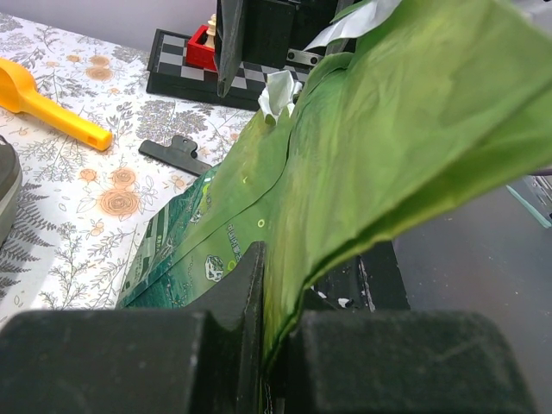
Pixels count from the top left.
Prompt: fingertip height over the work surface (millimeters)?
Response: I'd estimate 202 millimetres.

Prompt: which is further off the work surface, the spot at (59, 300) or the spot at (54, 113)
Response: The spot at (54, 113) is higher.

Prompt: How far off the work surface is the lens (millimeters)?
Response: It's 320 millimetres up.

